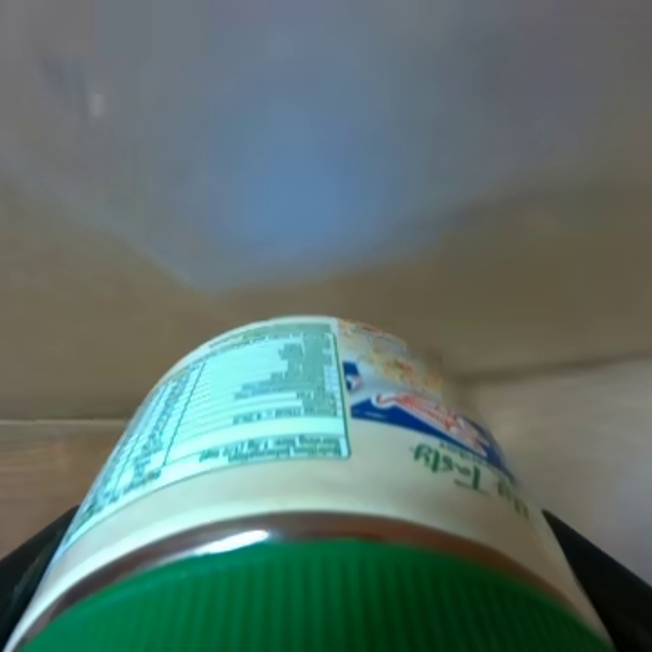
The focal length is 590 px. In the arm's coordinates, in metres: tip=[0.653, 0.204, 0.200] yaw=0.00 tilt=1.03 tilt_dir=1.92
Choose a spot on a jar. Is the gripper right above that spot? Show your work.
Jar: pixel (288, 426)
Going straight down, the gripper lands at: (319, 538)
Gap right in the image ~ 0.012 m (measured in the arm's xy plane; from this camera angle, the point appears left of the landing spot)
Gap up in the image ~ 0.008 m
Image right, in the arm's axes = (cos(yaw), sin(yaw)) = (cos(0.00), sin(0.00)) = (1.000, 0.000)
Image up, in the arm's axes = (-sin(yaw), cos(yaw)) = (0.000, 1.000)
Move = gap right * image right + gap up * image up = 0.012 * (1.000, 0.000) + 0.008 * (0.000, 1.000) = (0.012, 0.008) m
Target = tip + move = (0.653, 0.204) + (0.012, 0.008) = (0.665, 0.212) m
Distance to move = sqrt(0.012**2 + 0.008**2) = 0.014 m
Lined up (within 0.02 m)? 0.014 < 0.02, so yes
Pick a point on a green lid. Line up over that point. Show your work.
Green lid: pixel (288, 613)
Going straight down, the gripper lands at: (319, 538)
Gap right in the image ~ 0.019 m (measured in the arm's xy plane; from this camera angle, the point appears left of the landing spot)
Gap up in the image ~ -0.013 m
Image right, in the arm's axes = (cos(yaw), sin(yaw)) = (cos(0.00), sin(0.00)) = (1.000, 0.000)
Image up, in the arm's axes = (-sin(yaw), cos(yaw)) = (0.000, 1.000)
Move = gap right * image right + gap up * image up = 0.019 * (1.000, 0.000) + (-0.013) * (0.000, 1.000) = (0.019, -0.013) m
Target = tip + move = (0.653, 0.204) + (0.019, -0.013) = (0.672, 0.191) m
Distance to move = sqrt(0.019**2 + (-0.013)**2) = 0.023 m
Already lined up (within 0.02 m)? 0.023 >= 0.02, so no
